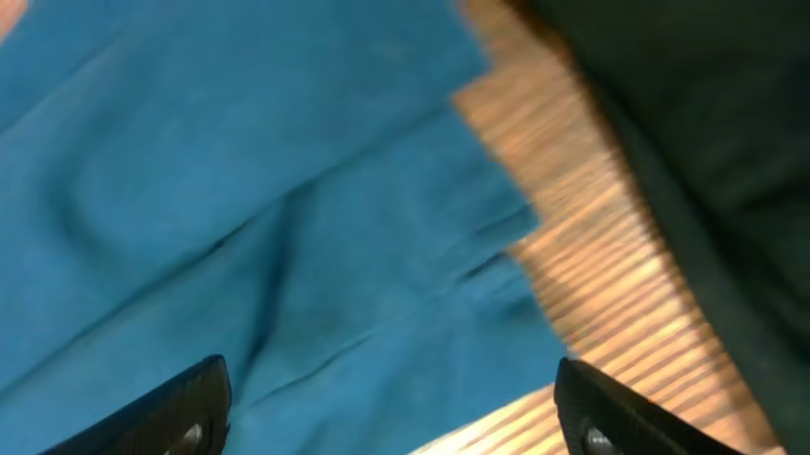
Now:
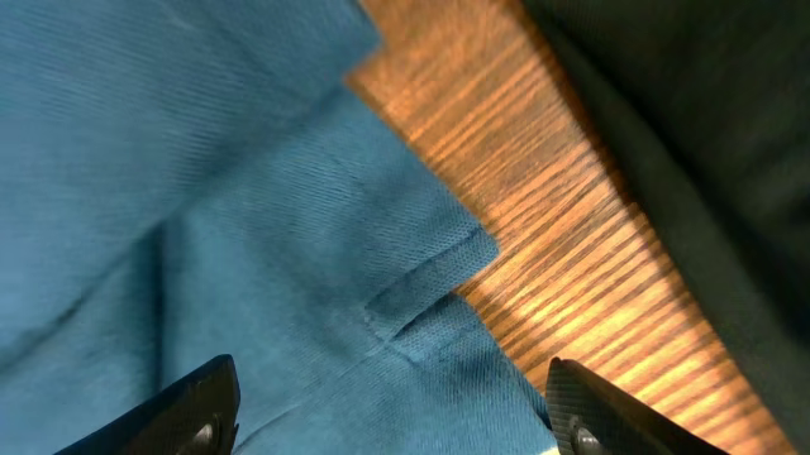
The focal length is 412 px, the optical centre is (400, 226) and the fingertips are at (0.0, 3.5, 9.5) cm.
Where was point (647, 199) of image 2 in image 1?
[650, 195]
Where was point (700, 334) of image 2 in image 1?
[684, 301]
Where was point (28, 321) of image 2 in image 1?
[186, 247]
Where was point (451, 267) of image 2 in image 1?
[506, 232]
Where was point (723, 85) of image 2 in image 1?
[699, 121]
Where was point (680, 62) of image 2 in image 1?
[672, 104]
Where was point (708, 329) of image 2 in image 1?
[691, 298]
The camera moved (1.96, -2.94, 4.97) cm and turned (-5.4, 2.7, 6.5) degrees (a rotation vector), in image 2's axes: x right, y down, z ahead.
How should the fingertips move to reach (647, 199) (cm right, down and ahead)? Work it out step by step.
Same point in image 1: (650, 195)
Lens distortion: small
Without the rotation = (650, 195) rotated by (5.4, -2.7, -6.5) degrees = (620, 130)
Shift in y = 130 − 199 = -69 px
Pixels from centre = 130 − 226 = -96 px
Depth = (focal length × move down − pixels from centre × move ahead) / shift = (412 × (-2.94) − (-96) × 4.97) / (-69) = (-1211.28 − (-477.12)) / (-69) = -734.16 / (-69) = 10.6 cm
Right of the camera = (x − centre x) × depth / focal length = (647 − 400) × 10.6 / 412 = 6.4 cm
Down from the camera = (y − centre y) × depth / focal length = (199 − 226) × 10.6 / 412 = -0.7 cm
Offset = (right, down, depth) − fingertips = (6.4, -0.7, 10.6) − (0.0, 3.5, 9.5) = (6.4, -4.2, 1.1) cm
Between the fingers? no
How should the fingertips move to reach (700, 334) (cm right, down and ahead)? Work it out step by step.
Same point in image 1: (684, 301)
Lens distortion: small
Without the rotation = (684, 301) rotated by (5.4, -2.7, -6.5) degrees = (658, 230)
Shift in y = 230 − 334 = -104 px
Pixels from centre = 230 − 226 = 4 px
Depth = (focal length × move down − pixels from centre × move ahead) / shift = (412 × (-2.94) − 4 × 4.97) / (-104) = (-1211.28 − 19.88) / (-104) = -1231.16 / (-104) = 11.8 cm
Right of the camera = (x − centre x) × depth / focal length = (700 − 400) × 11.8 / 412 = 8.6 cm
Down from the camera = (y − centre y) × depth / focal length = (334 − 226) × 11.8 / 412 = 3.1 cm
Offset = (right, down, depth) − fingertips = (8.6, 3.1, 11.8) − (0.0, 3.5, 9.5) = (8.6, -0.4, 2.3) cm
Between the fingers? no
